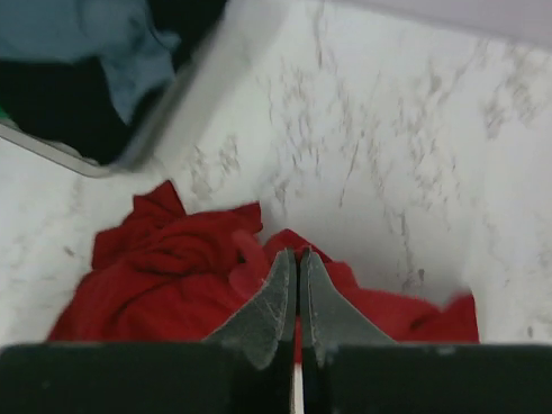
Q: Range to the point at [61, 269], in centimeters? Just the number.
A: 55.0
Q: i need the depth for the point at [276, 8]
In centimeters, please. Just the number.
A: 59.2
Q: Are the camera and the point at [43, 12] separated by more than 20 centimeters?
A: yes
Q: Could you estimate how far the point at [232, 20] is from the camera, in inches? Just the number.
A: 23.5
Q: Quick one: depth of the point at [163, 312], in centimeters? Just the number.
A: 43.1
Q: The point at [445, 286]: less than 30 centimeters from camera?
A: no
